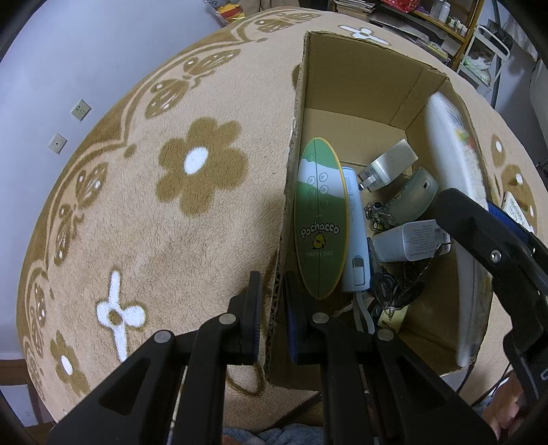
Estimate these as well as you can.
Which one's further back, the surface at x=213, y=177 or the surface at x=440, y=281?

The surface at x=213, y=177

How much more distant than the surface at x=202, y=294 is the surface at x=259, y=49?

8.2 cm

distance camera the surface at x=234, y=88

24.5 cm

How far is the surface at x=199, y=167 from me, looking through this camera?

21.8 cm

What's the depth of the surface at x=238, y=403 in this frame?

15.9 cm

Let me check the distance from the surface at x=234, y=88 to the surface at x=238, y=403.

38.4 cm

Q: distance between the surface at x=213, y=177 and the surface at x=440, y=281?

24.1 cm

